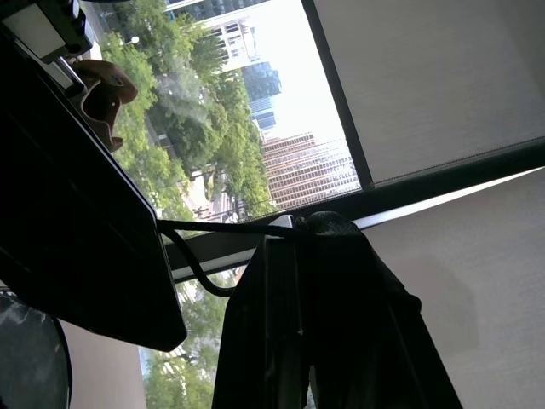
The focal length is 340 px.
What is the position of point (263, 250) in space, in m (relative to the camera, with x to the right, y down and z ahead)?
(-0.001, 0.010, 0.075)

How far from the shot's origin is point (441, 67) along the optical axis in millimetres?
643

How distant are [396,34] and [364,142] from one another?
0.22 metres

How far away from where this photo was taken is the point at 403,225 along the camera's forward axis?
666 millimetres

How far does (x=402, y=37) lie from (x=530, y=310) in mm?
566

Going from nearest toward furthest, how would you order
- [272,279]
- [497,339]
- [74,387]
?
1. [272,279]
2. [74,387]
3. [497,339]

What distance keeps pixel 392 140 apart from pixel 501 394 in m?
0.51

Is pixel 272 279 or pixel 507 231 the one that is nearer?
pixel 272 279

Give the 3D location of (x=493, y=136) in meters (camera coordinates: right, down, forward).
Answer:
(0.430, -0.130, 0.643)

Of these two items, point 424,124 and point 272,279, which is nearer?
point 272,279

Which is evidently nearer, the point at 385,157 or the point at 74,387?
the point at 74,387

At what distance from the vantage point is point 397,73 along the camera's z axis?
2.119ft

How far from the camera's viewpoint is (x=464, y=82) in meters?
0.64

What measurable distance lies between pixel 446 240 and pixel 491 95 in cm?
28.9

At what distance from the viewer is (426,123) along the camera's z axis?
2.132 feet

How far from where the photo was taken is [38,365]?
27.6 cm

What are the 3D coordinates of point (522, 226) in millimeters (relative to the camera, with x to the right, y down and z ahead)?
(478, 41, 633)

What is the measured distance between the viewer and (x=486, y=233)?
25.55 inches

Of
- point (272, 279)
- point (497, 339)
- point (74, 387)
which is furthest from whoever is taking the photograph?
point (497, 339)

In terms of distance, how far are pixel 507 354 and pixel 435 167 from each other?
37.0cm

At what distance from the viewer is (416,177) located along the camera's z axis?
2.112 ft

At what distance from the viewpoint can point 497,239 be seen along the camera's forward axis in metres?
0.64

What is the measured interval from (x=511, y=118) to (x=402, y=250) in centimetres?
32.4
